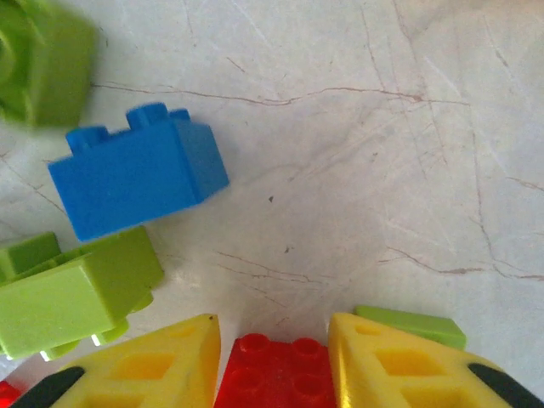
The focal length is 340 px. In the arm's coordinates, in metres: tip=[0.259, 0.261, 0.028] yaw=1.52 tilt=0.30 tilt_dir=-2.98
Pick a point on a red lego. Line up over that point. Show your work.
Red lego: pixel (269, 374)
Spot straight below the gripper: (276, 303)
Error right in the image ~ -0.002 m
Error up in the image ~ -0.009 m
Image right, in the arm's axes = (cos(yaw), sin(yaw)) = (cos(1.52), sin(1.52)) = (0.051, 0.999)
Image up, in the arm's axes = (-sin(yaw), cos(yaw)) = (-0.999, 0.051)
Move = error right * image right + error up * image up = -0.002 * (0.051, 0.999) + (-0.009) * (-0.999, 0.051) = (0.009, -0.002) m
New position = tip + move = (0.259, 0.261) + (0.009, -0.002) = (0.268, 0.259) m
Length of the move = sqrt(0.009**2 + (-0.002)**2) = 0.009 m
Already lined up (within 0.02 m)? 0.009 < 0.02, so yes
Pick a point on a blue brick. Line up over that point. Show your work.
Blue brick: pixel (146, 172)
Spot straight below the gripper: (276, 303)
Error right in the image ~ -0.026 m
Error up in the image ~ 0.046 m
Image right, in the arm's axes = (cos(yaw), sin(yaw)) = (cos(1.52), sin(1.52)) = (0.051, 0.999)
Image up, in the arm's axes = (-sin(yaw), cos(yaw)) = (-0.999, 0.051)
Move = error right * image right + error up * image up = -0.026 * (0.051, 0.999) + 0.046 * (-0.999, 0.051) = (-0.047, -0.024) m
New position = tip + move = (0.259, 0.261) + (-0.047, -0.024) = (0.212, 0.237) m
Length of the move = sqrt((-0.047)**2 + (-0.024)**2) = 0.053 m
Already lined up (within 0.02 m)? 0.053 >= 0.02, so no
